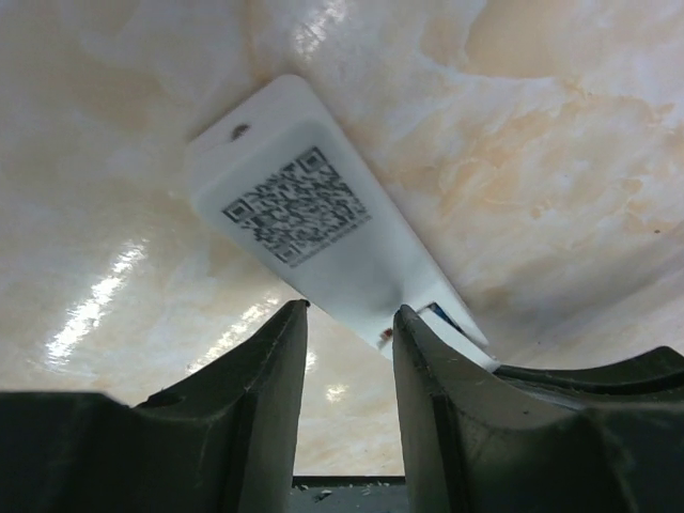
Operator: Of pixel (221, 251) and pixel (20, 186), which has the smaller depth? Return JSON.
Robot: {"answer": "pixel (20, 186)"}
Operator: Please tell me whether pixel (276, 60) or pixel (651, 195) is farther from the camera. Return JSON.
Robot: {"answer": "pixel (651, 195)"}
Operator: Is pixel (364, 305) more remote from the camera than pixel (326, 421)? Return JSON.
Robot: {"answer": false}
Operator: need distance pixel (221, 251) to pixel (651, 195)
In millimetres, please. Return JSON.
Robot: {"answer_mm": 179}
